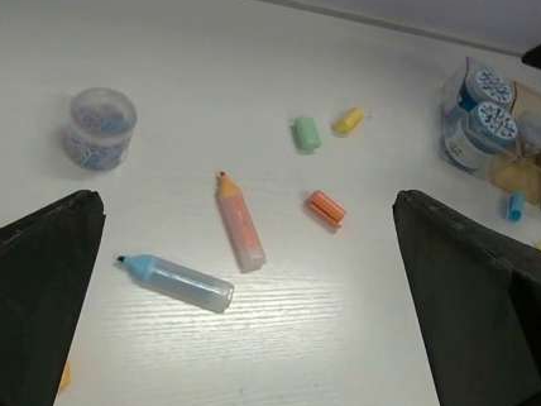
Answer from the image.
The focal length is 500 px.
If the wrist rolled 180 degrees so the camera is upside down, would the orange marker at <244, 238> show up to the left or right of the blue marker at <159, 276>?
left
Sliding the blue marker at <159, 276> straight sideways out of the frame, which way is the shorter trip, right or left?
left
